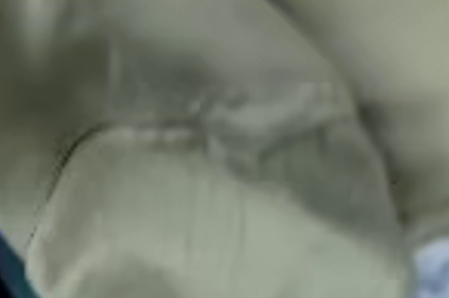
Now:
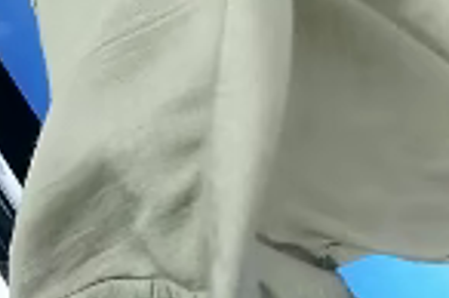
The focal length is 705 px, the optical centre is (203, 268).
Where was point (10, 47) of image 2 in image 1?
out of view
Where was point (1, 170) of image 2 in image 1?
out of view
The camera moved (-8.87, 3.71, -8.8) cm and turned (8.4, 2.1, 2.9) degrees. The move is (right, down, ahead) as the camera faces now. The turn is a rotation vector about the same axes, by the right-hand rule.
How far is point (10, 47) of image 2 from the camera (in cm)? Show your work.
In image 1: out of view, so can't triangulate
Estimated depth ≈ 44.7 cm
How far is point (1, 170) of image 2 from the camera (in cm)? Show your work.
In image 1: out of view, so can't triangulate
Estimated depth ≈ 45.3 cm
